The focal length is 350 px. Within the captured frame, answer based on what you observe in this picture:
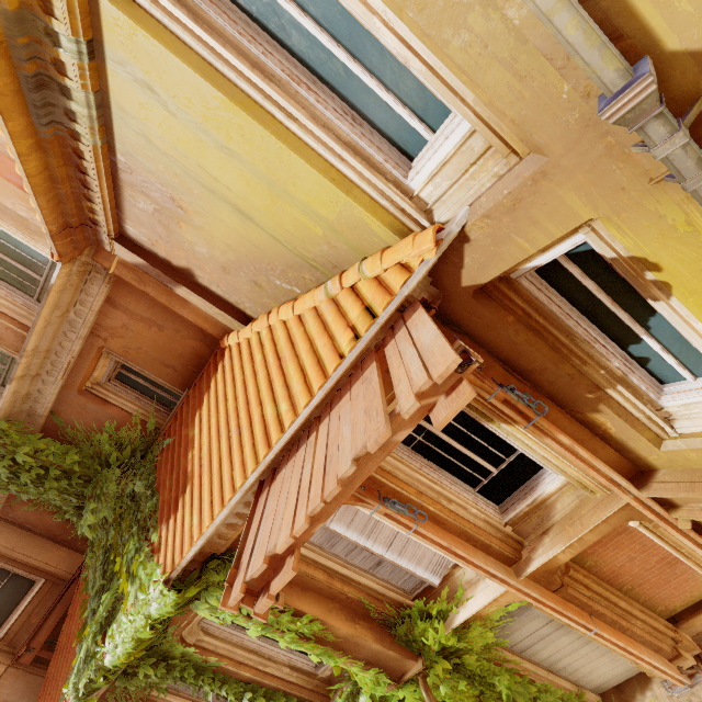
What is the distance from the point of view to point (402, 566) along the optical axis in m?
5.62

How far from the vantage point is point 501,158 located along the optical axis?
264cm

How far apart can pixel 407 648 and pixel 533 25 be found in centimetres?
802

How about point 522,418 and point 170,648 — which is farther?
point 170,648

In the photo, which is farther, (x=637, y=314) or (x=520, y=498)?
(x=520, y=498)

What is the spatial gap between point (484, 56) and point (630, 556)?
7.80 meters

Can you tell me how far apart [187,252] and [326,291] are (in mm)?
2305

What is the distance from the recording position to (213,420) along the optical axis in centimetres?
541

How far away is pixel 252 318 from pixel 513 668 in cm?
801

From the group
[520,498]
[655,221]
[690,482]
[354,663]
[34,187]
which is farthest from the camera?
[354,663]

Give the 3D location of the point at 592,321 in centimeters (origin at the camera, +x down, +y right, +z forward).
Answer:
(-31, 262, 380)

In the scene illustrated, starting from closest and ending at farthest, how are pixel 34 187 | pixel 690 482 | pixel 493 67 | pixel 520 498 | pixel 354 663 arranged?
pixel 493 67, pixel 34 187, pixel 690 482, pixel 520 498, pixel 354 663

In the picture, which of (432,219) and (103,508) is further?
(103,508)

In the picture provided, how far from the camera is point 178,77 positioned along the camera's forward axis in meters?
2.94

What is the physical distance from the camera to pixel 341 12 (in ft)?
8.38

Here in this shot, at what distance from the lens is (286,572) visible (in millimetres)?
3086

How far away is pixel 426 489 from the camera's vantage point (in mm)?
5090

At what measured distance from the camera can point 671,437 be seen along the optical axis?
4242 mm

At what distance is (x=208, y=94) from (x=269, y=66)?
564 millimetres

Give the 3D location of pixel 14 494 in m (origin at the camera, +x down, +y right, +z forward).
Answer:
(2.98, -7.00, 7.30)

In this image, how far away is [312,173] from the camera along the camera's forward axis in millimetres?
3170

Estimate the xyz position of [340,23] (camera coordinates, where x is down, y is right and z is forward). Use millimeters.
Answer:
(-2432, -77, 2607)

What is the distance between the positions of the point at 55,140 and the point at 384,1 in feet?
12.2
